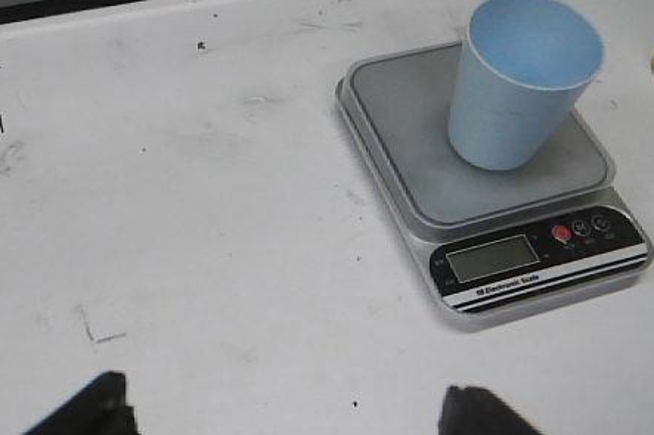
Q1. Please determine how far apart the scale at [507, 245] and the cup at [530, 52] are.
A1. 11.6 cm

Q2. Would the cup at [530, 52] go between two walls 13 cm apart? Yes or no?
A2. yes

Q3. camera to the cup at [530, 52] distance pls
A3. 43.4 cm

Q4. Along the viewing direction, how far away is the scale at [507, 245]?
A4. 44.0 cm

